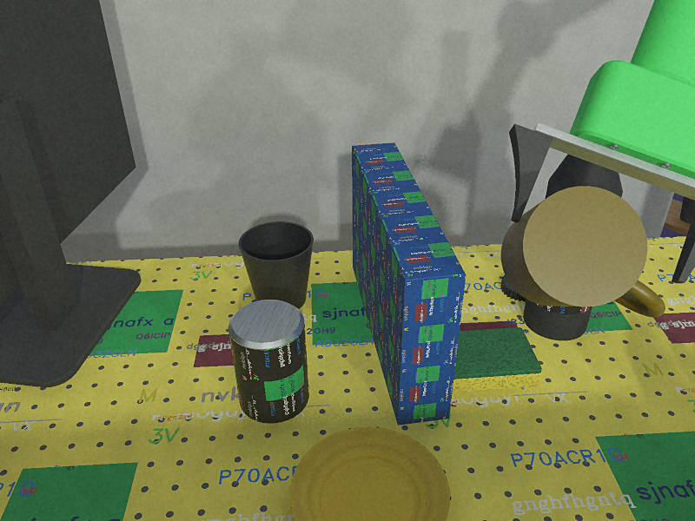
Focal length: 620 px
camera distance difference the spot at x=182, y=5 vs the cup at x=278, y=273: 254 mm.
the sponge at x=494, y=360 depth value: 677 mm.
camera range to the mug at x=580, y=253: 378 mm.
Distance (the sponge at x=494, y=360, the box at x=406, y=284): 198 mm.
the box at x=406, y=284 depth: 537 mm.
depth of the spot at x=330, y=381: 690 mm.
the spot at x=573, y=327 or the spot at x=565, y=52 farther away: The spot at x=565, y=52.
